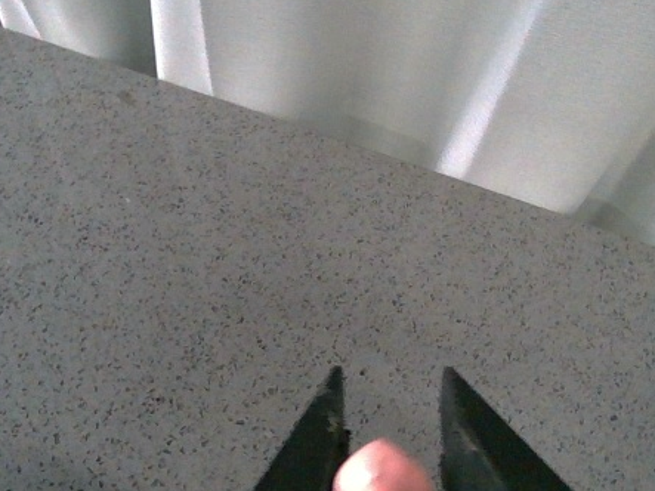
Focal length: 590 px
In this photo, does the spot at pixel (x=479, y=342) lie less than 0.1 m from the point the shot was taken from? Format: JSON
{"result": false}
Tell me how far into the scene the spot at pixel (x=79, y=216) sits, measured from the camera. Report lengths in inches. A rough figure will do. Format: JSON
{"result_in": 13}
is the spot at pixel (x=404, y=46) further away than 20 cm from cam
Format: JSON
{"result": true}
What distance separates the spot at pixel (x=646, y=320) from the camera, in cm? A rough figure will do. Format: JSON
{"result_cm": 32}
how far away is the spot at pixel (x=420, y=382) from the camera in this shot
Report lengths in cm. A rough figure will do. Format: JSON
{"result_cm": 28}
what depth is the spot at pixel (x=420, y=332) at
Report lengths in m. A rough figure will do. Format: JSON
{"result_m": 0.30}
